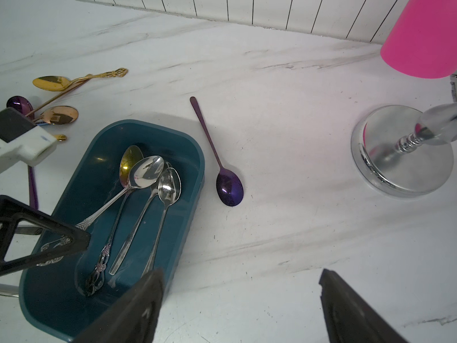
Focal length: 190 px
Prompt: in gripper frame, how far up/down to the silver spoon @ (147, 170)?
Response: down: 3.9 cm

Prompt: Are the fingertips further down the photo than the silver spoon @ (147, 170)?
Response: yes

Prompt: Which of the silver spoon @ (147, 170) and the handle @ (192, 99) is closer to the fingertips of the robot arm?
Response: silver spoon

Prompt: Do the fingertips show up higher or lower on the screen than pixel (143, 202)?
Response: lower

